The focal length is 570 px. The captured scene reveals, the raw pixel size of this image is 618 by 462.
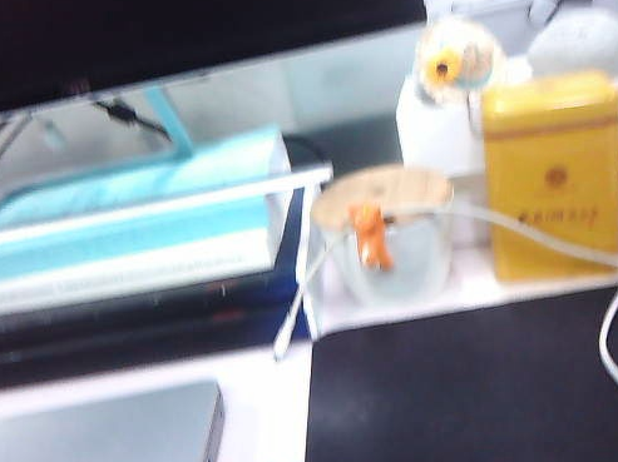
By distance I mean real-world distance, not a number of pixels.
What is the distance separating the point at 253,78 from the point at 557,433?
18.56 inches

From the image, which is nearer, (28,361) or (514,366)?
(514,366)

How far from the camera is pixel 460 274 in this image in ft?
1.420

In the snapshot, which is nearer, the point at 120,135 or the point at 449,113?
the point at 449,113

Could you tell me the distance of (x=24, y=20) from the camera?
424 millimetres

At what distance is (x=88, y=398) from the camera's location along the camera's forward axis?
15.76 inches

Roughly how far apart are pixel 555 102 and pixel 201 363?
29.6cm

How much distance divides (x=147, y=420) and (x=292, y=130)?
0.384 meters

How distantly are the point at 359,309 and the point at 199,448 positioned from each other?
0.158 meters

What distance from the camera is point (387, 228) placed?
37.6 centimetres

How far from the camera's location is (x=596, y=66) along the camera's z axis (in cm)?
41.1

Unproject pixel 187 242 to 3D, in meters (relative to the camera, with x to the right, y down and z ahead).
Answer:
(-0.089, 0.008, 0.426)

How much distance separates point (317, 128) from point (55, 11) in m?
0.291

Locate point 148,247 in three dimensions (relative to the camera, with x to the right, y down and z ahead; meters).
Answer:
(-0.118, 0.012, 0.429)

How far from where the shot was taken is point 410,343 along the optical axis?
0.371m

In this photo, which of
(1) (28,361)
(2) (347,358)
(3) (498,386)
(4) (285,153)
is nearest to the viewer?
(3) (498,386)

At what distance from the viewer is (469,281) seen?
423 mm

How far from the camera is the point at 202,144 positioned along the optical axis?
22.50 inches

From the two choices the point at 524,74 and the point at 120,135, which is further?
the point at 120,135

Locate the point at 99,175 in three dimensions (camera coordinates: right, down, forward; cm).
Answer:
(-19.3, -5.1, 54.3)

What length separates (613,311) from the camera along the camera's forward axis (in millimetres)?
350

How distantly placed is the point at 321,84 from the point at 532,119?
0.994ft

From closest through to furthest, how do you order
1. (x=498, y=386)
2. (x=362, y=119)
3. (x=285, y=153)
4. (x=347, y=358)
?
(x=498, y=386) → (x=347, y=358) → (x=285, y=153) → (x=362, y=119)
